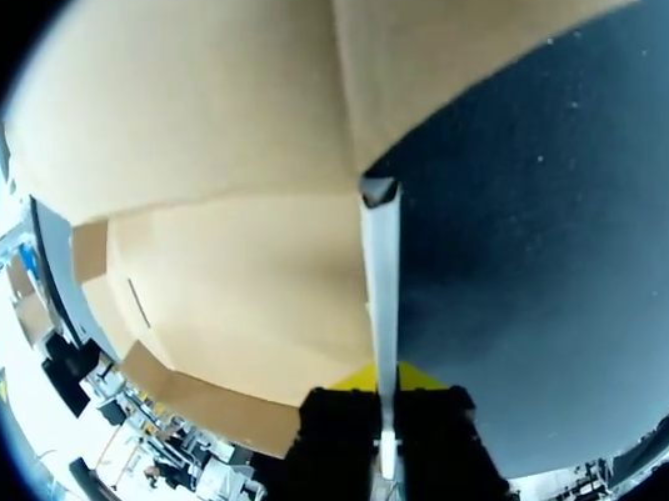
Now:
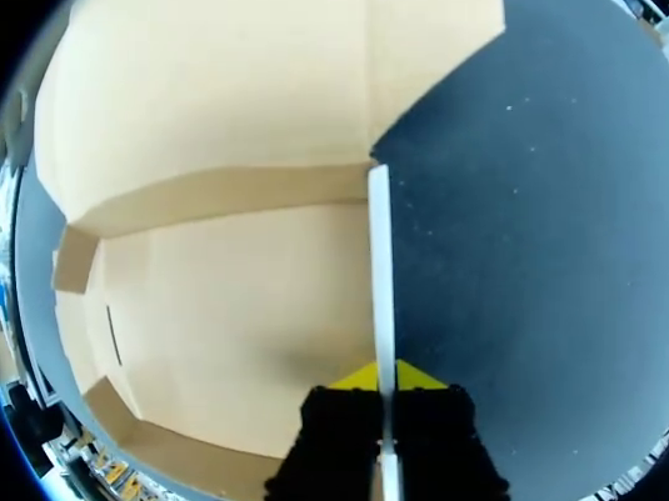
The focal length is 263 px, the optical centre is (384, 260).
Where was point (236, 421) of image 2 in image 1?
[231, 365]
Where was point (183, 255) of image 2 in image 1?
[165, 221]
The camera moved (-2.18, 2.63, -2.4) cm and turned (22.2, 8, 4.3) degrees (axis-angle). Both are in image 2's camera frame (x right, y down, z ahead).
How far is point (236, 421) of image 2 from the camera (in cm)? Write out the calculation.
Match in image 1: (231, 365)
Lens distortion: too large to triangulate
Depth ≈ 10.8 cm
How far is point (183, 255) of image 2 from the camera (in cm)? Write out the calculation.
Match in image 1: (165, 221)
Lens distortion: too large to triangulate
Depth ≈ 10.4 cm
